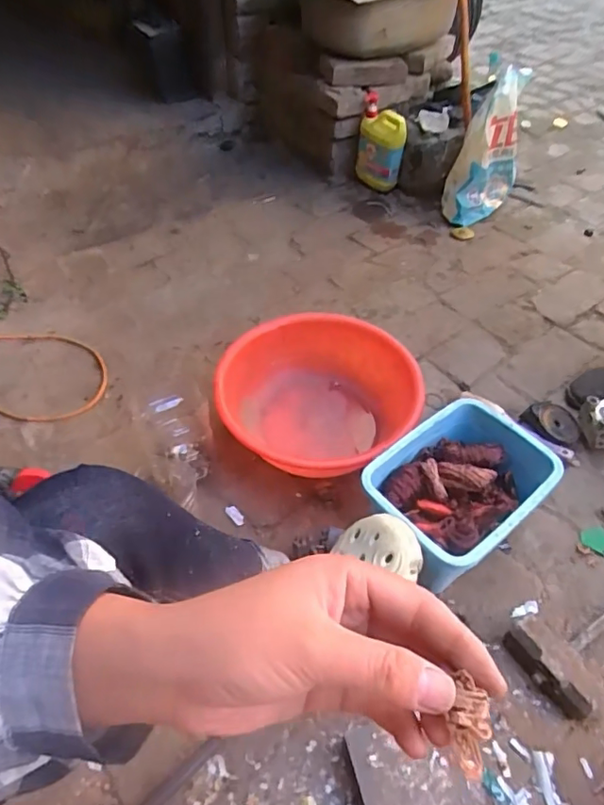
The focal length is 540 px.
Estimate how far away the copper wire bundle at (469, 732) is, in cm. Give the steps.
Edges: (464, 671), (474, 781)
True size ≈ 4.3 cm
Apparent size = √((474 − 464)² + (781 − 671)²) = 110 px
Depth = focal length × true size ÷ apparent size = 540 × 4.3 ÷ 110 = 21.1 cm
